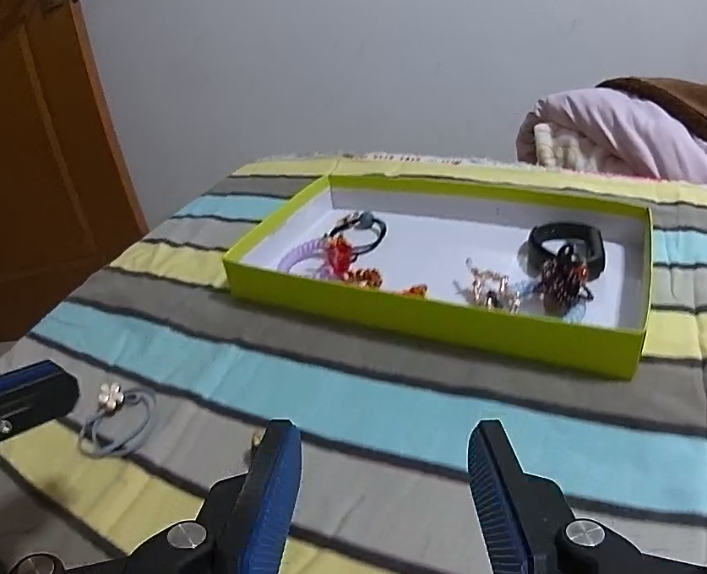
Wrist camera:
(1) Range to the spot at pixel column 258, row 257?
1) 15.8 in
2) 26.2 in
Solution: 1
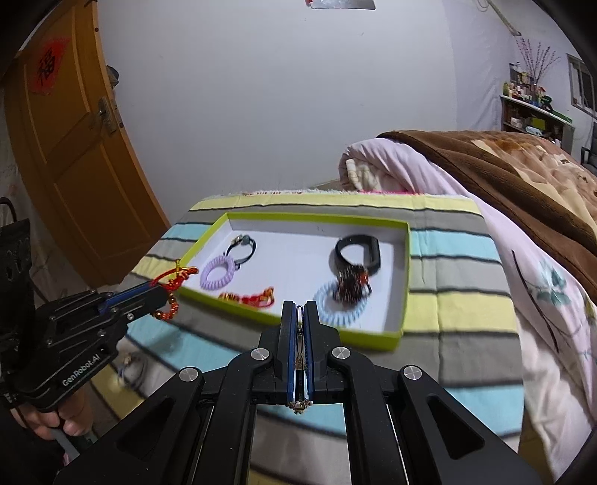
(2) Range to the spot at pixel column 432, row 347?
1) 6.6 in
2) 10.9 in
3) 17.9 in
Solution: 1
